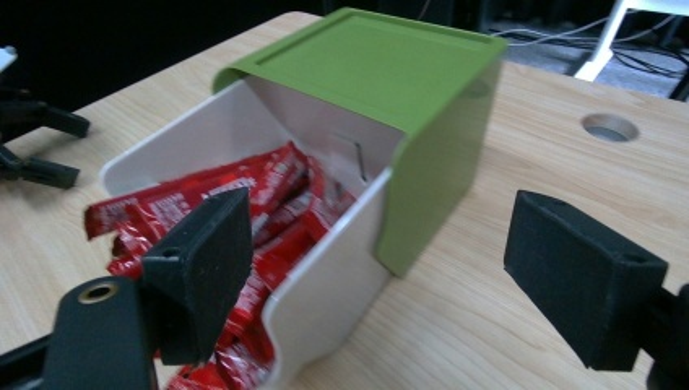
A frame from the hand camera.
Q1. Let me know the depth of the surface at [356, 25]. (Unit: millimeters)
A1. Maybe 272 millimeters.

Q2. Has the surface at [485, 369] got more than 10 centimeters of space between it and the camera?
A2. yep

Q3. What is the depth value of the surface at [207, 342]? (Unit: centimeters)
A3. Around 7.0 centimeters.

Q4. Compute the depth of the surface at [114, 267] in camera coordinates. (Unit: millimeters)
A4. Roughly 205 millimeters.

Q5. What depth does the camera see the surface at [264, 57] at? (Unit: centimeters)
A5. Looks like 23.5 centimeters.

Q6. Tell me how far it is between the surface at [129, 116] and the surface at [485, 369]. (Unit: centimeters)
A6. ~48.1 centimeters

